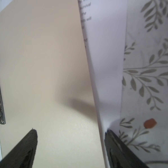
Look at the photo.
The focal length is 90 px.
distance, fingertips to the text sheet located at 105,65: 2.9 in.
